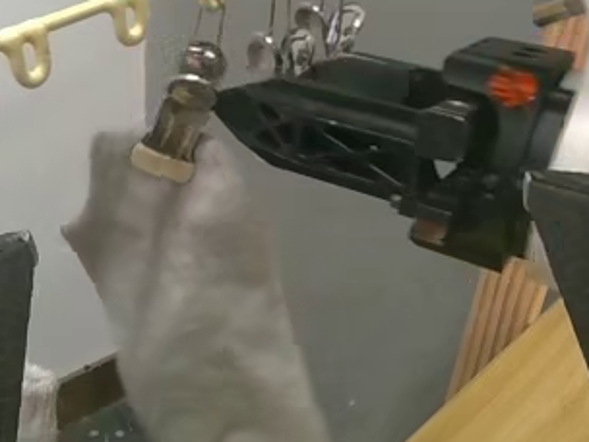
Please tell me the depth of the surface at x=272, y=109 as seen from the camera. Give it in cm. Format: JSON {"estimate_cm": 22.1}
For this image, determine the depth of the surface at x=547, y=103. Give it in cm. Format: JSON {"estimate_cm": 20.5}
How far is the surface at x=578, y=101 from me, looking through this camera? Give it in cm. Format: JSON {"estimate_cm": 19.9}
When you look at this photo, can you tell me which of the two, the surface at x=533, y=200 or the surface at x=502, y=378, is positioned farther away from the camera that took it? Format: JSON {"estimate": "surface at x=502, y=378"}
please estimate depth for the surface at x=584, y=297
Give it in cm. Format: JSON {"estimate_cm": 9.8}
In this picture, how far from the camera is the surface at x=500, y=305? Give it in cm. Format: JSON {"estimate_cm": 62.3}
